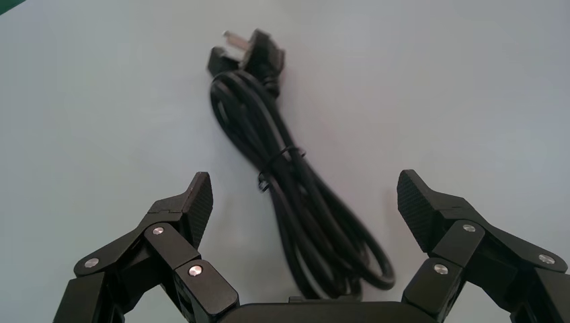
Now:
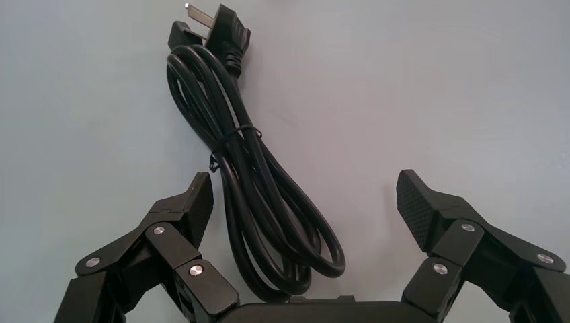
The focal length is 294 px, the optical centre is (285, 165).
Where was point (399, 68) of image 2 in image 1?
[433, 78]
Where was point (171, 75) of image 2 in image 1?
[215, 100]
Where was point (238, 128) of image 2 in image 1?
[285, 149]
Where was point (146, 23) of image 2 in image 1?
[185, 49]
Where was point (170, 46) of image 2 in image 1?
[210, 71]
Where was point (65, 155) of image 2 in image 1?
[121, 177]
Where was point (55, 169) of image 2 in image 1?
[113, 190]
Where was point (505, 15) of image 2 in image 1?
[542, 14]
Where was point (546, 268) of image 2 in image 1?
on the gripper
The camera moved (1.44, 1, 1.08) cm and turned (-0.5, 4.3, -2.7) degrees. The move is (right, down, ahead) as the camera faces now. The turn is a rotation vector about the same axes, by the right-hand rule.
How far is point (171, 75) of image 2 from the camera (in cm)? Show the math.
Match in image 1: (215, 100)
Lens distortion: small
Corrected for the turn = (215, 100) rotated by (0.5, -4.3, 2.7) degrees = (194, 92)
Shift in x = 194 - 171 = 23 px
Pixels from centre = 194 - 285 = -91 px
Depth = (focal length * move right - pixels from centre * move ahead) / shift = (294 * 1.44 - (-91) * 1.08) / 23 = (423.36 - (-98.28)) / 23 = 521.64 / 23 = 22.7 cm
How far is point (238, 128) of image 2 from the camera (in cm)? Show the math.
Match in image 1: (285, 149)
Lens distortion: small
Corrected for the turn = (285, 149) rotated by (0.5, -4.3, 2.7) degrees = (264, 146)
Shift in x = 264 - 238 = 26 px
Pixels from centre = 264 - 285 = -21 px
Depth = (focal length * move right - pixels from centre * move ahead) / shift = (294 * 1.44 - (-21) * 1.08) / 26 = (423.36 - (-22.68)) / 26 = 446.04 / 26 = 17.2 cm
